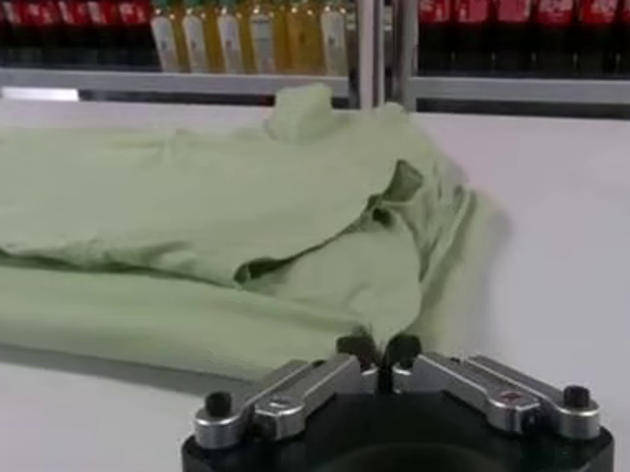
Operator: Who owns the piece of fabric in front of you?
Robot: I can't tell from the photo who owns it.
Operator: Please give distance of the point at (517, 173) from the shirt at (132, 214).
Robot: 30.3 cm.
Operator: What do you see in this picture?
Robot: I see a light green cloth garment lying on a white surface, with my gripper's fingers at its near edge and rows of bottled drinks on shelves behind it.
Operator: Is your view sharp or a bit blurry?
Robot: It's a bit blurry, with fine details looking soft.
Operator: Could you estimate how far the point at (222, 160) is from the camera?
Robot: 49.6 cm.
